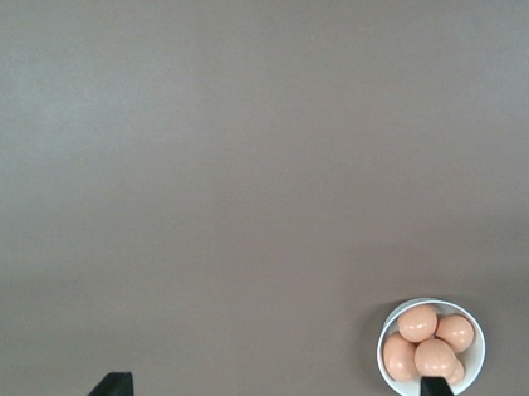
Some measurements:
Any idea how wide the brown egg at (417, 323) is? Around 4.4 cm
How long would a straight line from the bowl at (474, 357) to the brown egg at (417, 323) be? Around 8.1 cm
